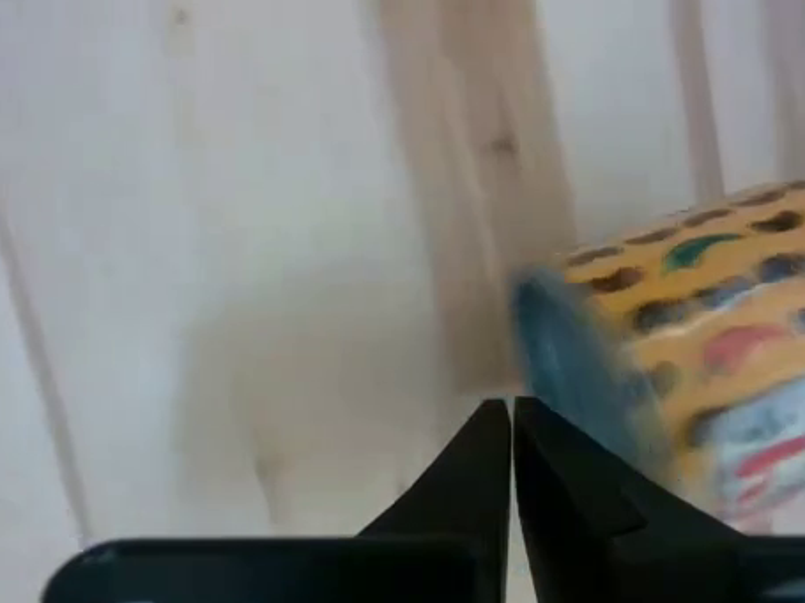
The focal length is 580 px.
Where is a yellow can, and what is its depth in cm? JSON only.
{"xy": [740, 336], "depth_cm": 9.6}
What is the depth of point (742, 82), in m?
0.153
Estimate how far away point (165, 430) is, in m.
0.139
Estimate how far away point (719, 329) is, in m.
0.097
